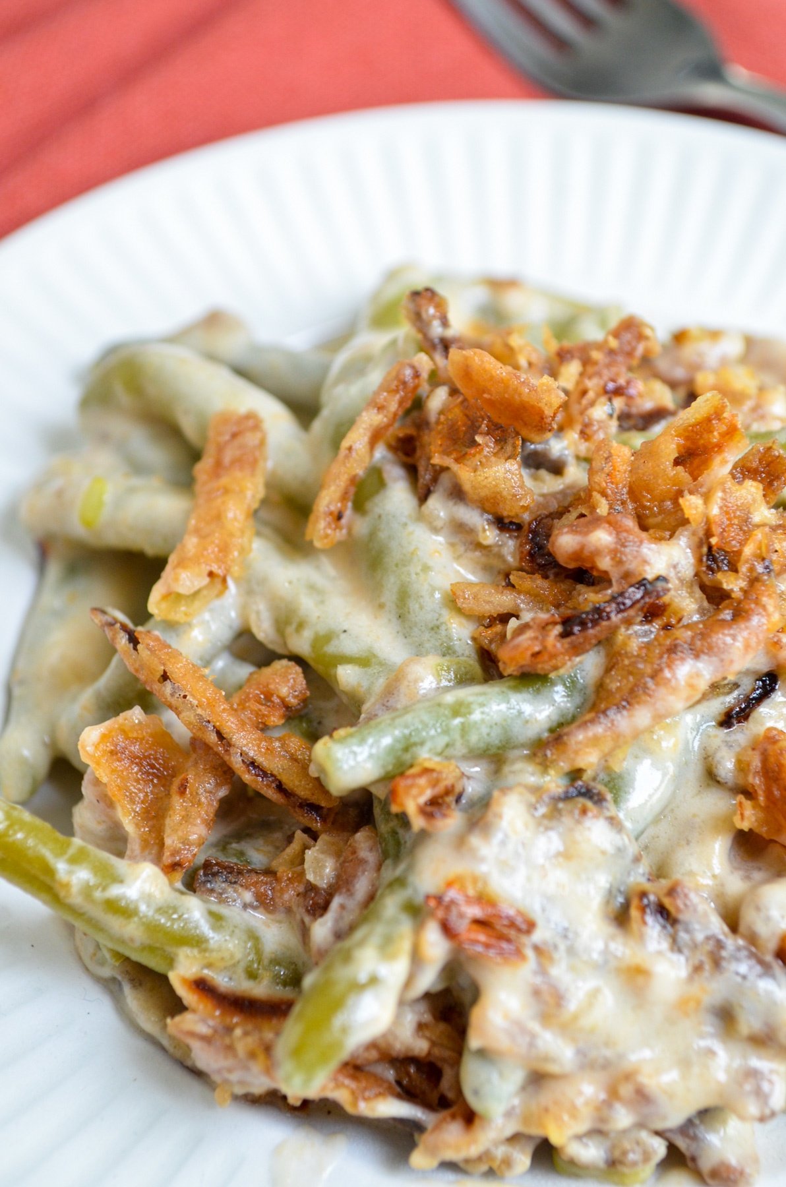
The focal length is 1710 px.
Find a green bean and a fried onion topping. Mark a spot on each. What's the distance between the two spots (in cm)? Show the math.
Green bean: pixel (452, 728), depth ≈ 22.8 cm
Fried onion topping: pixel (222, 723), depth ≈ 24.5 cm
Gap in the image plane ≈ 3.2 cm
Depth gap = 24.5 − 22.8 = 1.7 cm
Distance = √(gap in the image plane² + depth gap²) = √(3.2² + 1.7²) = 3.6 cm
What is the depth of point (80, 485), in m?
0.295
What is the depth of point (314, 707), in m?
0.262
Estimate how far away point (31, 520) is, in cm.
30.0
